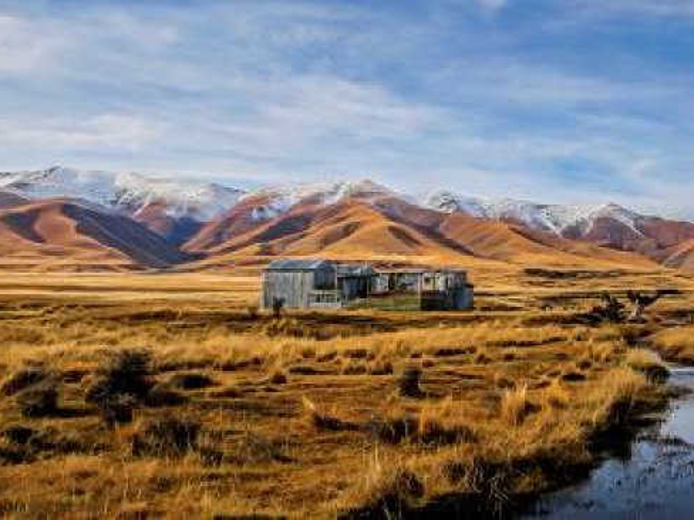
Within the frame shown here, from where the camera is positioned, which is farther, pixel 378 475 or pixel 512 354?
pixel 512 354

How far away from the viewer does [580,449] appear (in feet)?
53.3

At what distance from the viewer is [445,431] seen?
16672mm

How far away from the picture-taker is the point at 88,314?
52064 mm

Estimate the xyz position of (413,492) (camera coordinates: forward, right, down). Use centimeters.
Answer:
(1292, 82, 286)

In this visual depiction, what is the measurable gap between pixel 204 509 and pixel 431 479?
3089 mm

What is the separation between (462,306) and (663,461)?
167ft

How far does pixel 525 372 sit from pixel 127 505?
1723 cm

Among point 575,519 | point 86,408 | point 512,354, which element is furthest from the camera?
point 512,354

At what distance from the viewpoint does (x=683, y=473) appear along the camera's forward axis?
15.7 metres

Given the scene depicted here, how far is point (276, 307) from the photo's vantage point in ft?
177

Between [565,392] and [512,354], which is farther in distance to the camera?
[512,354]

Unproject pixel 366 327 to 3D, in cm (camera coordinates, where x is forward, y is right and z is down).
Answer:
(4671, 88, 300)

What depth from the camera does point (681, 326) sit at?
165 ft

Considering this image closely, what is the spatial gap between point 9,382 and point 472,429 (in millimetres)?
10160

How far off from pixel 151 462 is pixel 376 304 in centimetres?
4972

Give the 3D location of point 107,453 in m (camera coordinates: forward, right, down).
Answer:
(14.80, -3.31, 2.70)

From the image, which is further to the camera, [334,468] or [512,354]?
[512,354]

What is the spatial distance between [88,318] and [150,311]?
297cm

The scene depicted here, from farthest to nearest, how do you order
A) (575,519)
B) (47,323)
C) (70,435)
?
(47,323)
(70,435)
(575,519)

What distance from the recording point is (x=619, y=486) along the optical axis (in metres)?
14.7

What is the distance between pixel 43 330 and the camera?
40.8m

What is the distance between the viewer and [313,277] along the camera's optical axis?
67.7 metres
